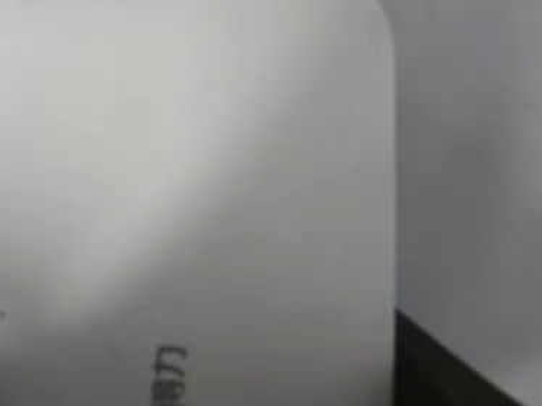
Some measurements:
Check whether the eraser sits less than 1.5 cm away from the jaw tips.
no
